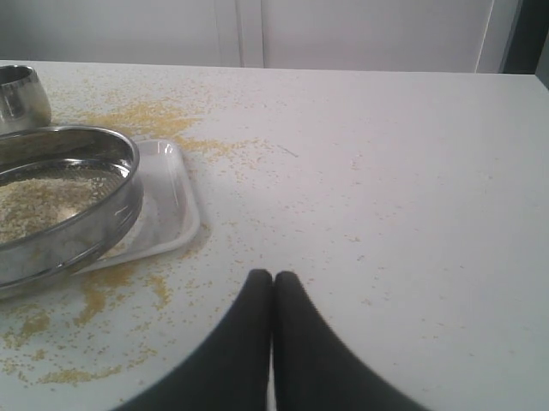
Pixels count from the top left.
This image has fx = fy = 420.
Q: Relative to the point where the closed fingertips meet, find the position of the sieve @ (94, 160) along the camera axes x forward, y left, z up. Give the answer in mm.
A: (331, 189, 61)
